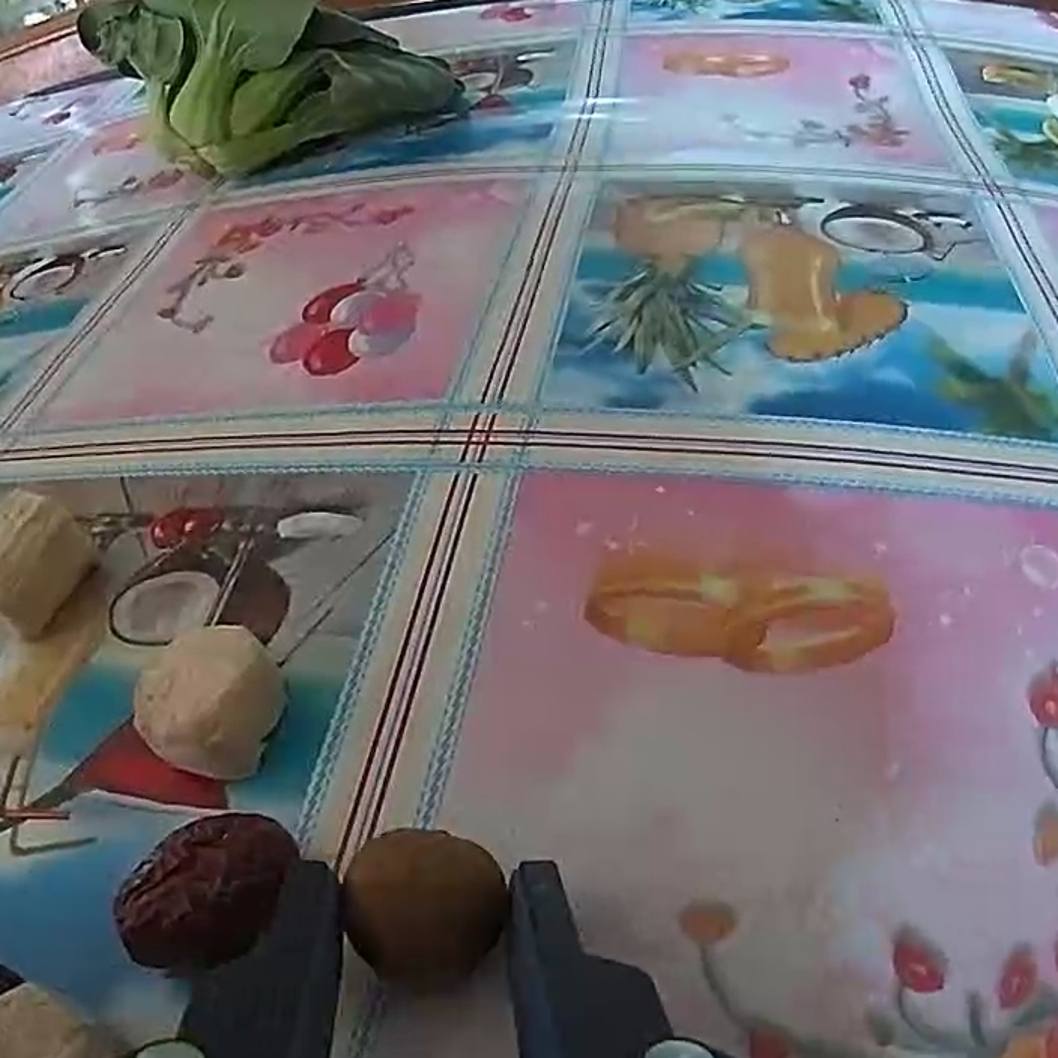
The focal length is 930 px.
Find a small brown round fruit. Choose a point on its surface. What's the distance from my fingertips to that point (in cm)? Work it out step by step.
Where the fingertips would meet: pixel (430, 904), depth ≈ 12.9 cm
Small brown round fruit: pixel (420, 891), depth ≈ 11.4 cm
Ahead = object depth - fingertip depth = 11.4 - 12.9 = -1.5 cm
Right of the fingertips ≈ -0.1 cm
Down from the fingertips ≈ -0.6 cm
Total distance = sqrt(ahead^2 + right^2 + down^2) = sqrt((-1.5)^2 + (-0.1)^2 + (-0.6)^2) = 1.6 cm
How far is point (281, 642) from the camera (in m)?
0.17
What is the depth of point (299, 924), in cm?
10.4
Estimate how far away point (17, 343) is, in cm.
28.3
